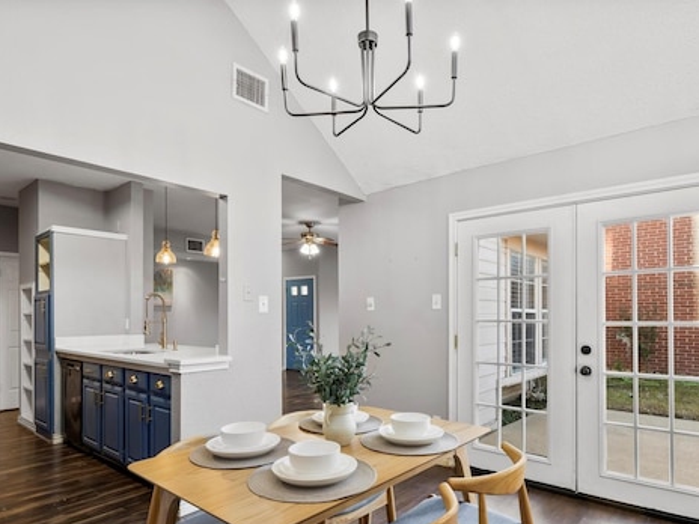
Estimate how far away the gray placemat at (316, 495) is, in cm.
134.7
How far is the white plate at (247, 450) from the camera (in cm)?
160.6
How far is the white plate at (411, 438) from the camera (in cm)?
179.0
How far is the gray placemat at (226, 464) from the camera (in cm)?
158.7
